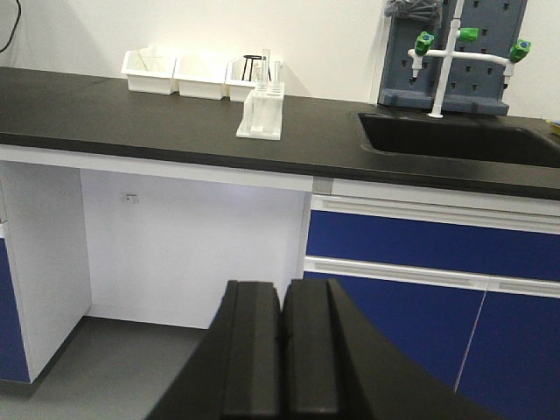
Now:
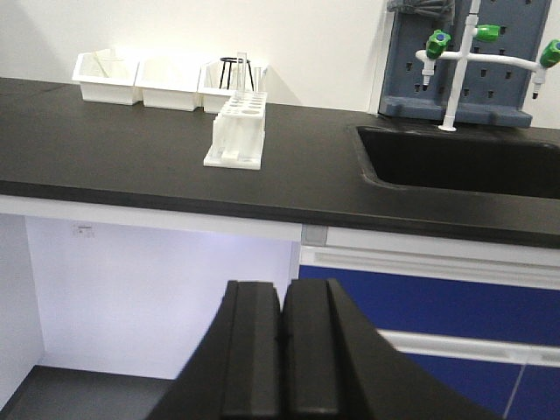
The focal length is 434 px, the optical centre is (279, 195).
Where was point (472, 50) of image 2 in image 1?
[456, 49]
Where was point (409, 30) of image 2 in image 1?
[403, 32]
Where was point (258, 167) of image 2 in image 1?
[278, 138]
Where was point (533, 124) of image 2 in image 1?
[510, 113]
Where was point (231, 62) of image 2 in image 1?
[252, 59]
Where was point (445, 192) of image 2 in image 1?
[425, 157]
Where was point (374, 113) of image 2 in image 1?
[374, 103]
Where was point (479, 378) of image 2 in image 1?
[451, 303]
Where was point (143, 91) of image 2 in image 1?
[179, 83]
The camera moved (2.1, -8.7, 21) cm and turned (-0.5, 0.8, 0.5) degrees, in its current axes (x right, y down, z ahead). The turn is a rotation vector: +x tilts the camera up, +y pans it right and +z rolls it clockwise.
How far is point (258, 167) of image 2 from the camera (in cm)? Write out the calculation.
In image 1: (278, 138)
Lens distortion: small
Corrected for the turn = (278, 138) rotated by (0.5, -0.8, -0.5) degrees = (271, 134)
Disparity in y = 134 - 167 = -33 px
Pixels from centre = 134 - 195 = -61 px
Depth = (focal length · move down - pixels from centre · move ahead) / disparity = (434 · (-8.7) - (-61) · 21) / (-33) = (-3775.8 - (-1281)) / (-33) = -2494.8 / (-33) = 75.6 cm
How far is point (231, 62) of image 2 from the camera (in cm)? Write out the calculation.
In image 1: (252, 59)
Lens distortion: small
Corrected for the turn = (252, 59) rotated by (0.5, -0.8, -0.5) degrees = (245, 55)
Disparity in x = 245 - 231 = 14 px
Pixels from centre = 245 - 279 = -34 px
Depth = (focal length · move right - pixels from centre · move ahead) / disparity = (434 · 2.1 - (-34) · 21) / 14 = (911.4 - (-714)) / 14 = 1625.4 / 14 = 116.1 cm
